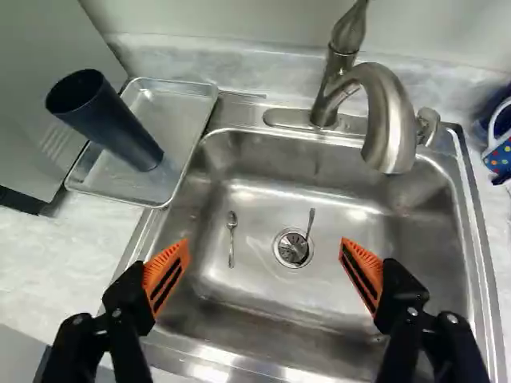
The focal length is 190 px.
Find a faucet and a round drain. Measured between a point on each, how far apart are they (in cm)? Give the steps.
Faucet: pixel (391, 141), depth ~ 18.3 cm
Round drain: pixel (293, 251), depth ~ 53.4 cm
Difference in the image plane ~ 20.6 cm
Depth difference = 53.4 - 18.3 = 35.1 cm
Straight-line distance = sqrt(difference in the image plane**2 + depth difference**2) = sqrt(20.6**2 + 35.1**2) = 40.7 cm
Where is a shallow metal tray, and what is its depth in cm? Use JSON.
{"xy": [171, 108], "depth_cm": 47.7}
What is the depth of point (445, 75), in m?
0.365
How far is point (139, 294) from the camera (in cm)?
11.2
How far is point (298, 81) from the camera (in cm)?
43.8
